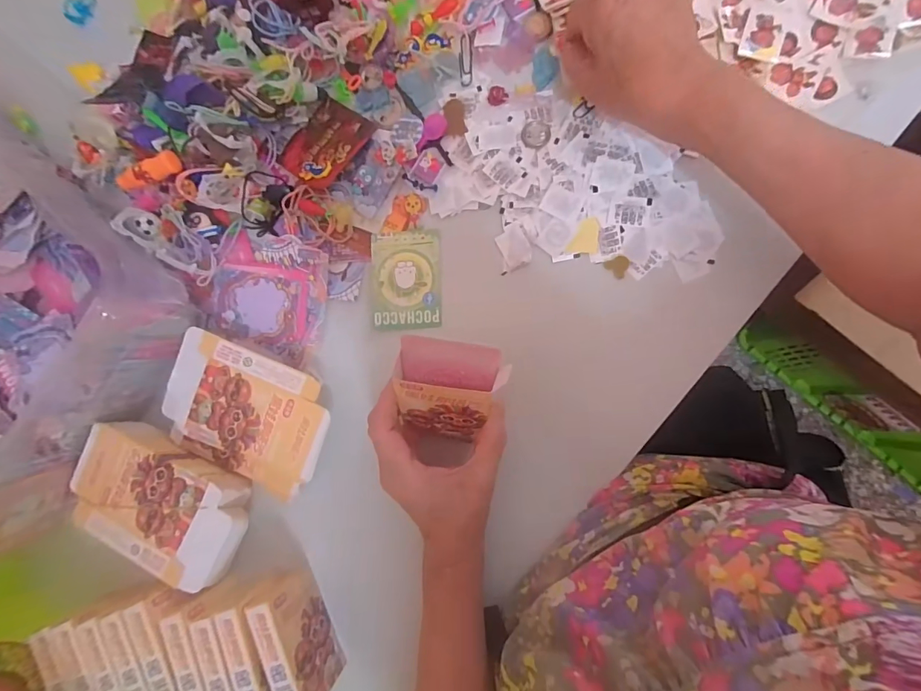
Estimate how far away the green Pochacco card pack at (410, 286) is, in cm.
37.6
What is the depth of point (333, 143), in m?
0.382
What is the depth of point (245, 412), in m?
0.363
